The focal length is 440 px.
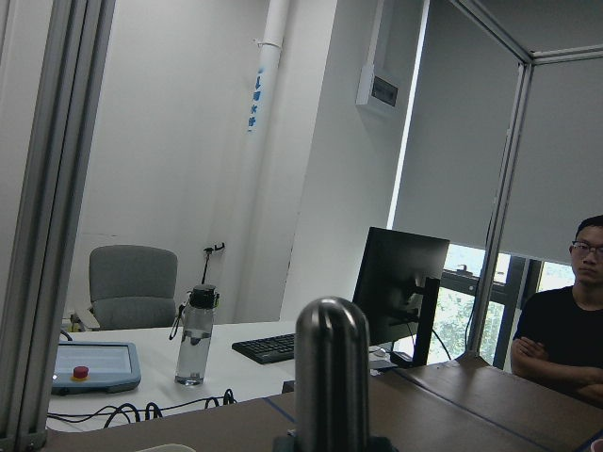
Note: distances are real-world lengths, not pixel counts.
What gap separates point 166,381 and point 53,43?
795 millimetres

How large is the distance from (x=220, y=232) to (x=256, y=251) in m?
0.427

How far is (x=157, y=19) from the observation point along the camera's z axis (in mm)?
2469

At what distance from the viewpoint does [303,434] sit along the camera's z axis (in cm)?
12.1

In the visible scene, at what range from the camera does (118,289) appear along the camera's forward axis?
2090mm

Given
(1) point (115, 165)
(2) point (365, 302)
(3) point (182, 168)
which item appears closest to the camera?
(2) point (365, 302)

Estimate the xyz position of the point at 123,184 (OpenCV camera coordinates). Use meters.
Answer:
(-1.013, -0.254, 2.495)

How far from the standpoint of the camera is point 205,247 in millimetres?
2912

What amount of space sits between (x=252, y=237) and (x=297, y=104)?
84.5cm

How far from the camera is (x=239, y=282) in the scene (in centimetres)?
273.8

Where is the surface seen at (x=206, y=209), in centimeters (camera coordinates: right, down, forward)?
(-62.2, -12.5, 286.7)

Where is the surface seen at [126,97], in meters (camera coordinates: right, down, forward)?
(-0.971, -0.727, 2.427)

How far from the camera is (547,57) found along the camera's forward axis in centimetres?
125.7

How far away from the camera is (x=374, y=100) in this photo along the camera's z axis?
2.666 meters

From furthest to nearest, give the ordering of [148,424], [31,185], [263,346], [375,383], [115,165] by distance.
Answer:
[115,165] > [263,346] > [375,383] > [148,424] > [31,185]

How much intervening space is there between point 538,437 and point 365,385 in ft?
3.034

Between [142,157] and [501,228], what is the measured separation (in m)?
2.003

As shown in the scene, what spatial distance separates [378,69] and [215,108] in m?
1.040

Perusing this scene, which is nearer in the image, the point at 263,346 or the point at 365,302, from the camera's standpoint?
the point at 365,302

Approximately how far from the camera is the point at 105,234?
8.101ft

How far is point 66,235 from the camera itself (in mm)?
531

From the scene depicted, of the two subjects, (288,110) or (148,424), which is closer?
(148,424)

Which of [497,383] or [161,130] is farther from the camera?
[161,130]
